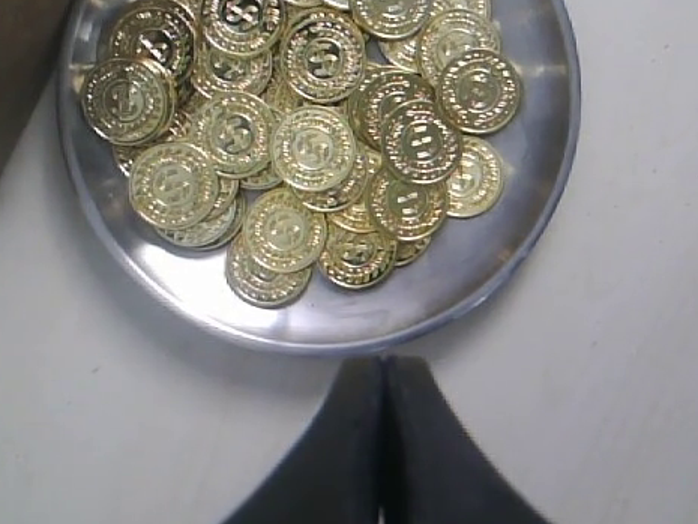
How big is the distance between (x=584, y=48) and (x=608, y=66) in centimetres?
1.2

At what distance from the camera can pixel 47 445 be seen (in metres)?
0.308

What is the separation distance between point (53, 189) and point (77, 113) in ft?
0.113

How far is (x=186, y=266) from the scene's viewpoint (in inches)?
11.72

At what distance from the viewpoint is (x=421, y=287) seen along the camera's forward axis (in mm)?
296

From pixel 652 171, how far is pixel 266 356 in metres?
0.174

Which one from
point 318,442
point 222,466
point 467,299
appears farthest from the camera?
point 222,466

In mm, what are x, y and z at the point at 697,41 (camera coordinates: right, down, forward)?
(142, -90, 292)

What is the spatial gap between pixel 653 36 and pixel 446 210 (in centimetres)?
11.1

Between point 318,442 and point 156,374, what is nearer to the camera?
point 318,442

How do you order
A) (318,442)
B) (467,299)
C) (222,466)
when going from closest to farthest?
(318,442), (467,299), (222,466)

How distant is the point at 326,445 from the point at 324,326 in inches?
8.11

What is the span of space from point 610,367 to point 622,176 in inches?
3.05

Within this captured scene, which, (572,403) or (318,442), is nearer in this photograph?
(318,442)

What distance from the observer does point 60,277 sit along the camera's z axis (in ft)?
1.003

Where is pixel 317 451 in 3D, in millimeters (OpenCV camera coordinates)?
(-4, 22, 88)

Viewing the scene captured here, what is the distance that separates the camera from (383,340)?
28.8 cm

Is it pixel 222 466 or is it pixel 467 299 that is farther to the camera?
pixel 222 466

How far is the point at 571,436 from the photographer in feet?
0.985

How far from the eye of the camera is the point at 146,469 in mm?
308

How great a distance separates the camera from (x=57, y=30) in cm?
28.8

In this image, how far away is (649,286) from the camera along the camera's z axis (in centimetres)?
29.7

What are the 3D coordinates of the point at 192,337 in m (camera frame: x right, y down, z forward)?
(-0.063, 0.030, 0.305)
